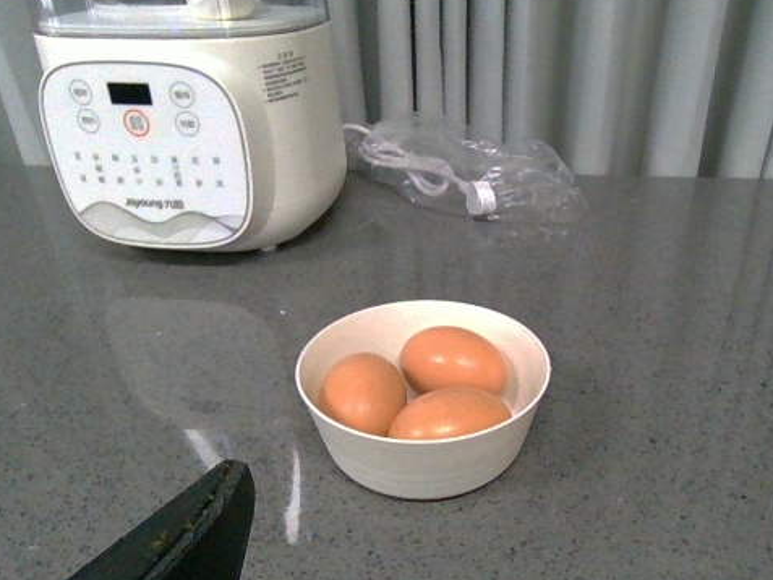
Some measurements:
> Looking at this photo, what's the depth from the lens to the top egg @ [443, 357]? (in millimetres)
322 mm
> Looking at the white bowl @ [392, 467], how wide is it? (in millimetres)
109 mm
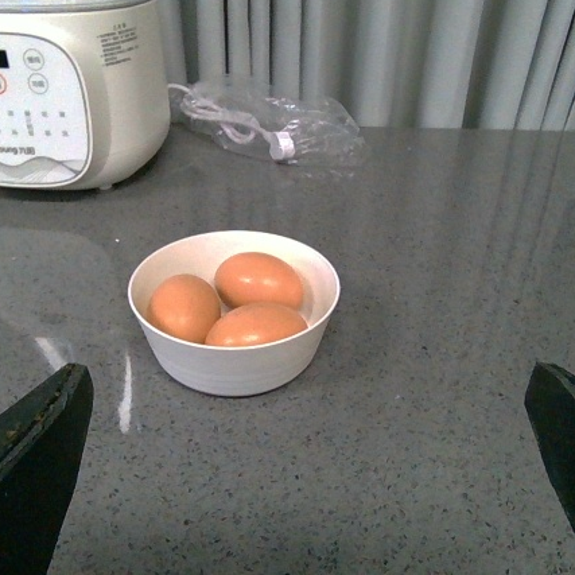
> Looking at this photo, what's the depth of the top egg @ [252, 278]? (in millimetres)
322 mm
